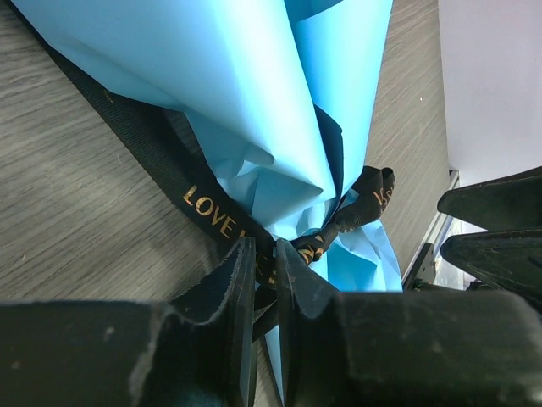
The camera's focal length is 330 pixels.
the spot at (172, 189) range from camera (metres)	0.159
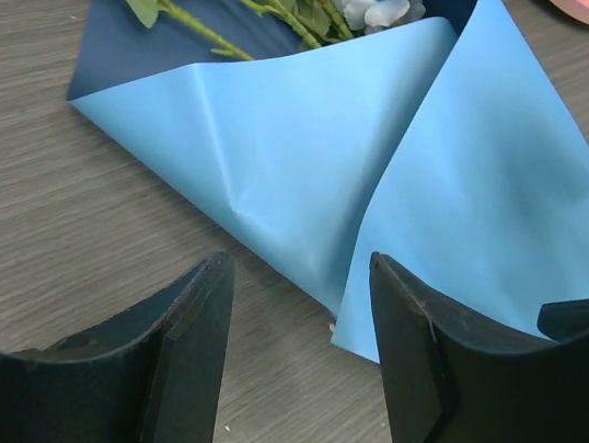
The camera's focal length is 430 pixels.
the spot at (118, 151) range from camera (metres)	0.254
